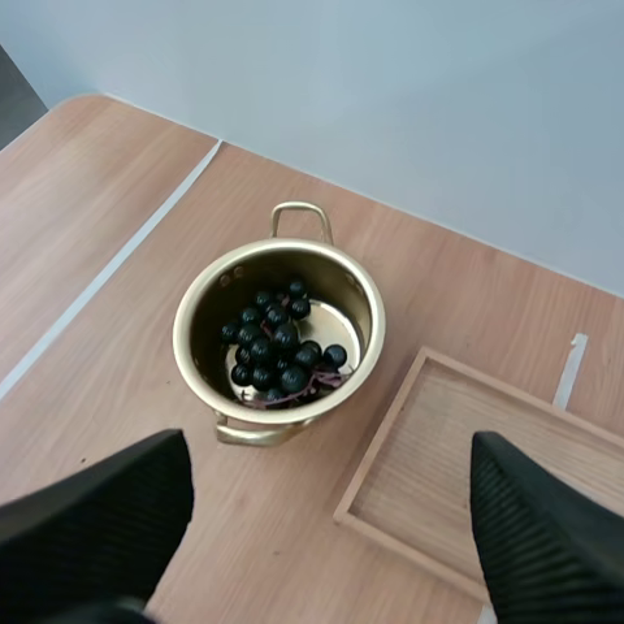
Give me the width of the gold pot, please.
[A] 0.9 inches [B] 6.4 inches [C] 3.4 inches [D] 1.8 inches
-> B
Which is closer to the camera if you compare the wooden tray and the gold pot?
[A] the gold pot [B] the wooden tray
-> B
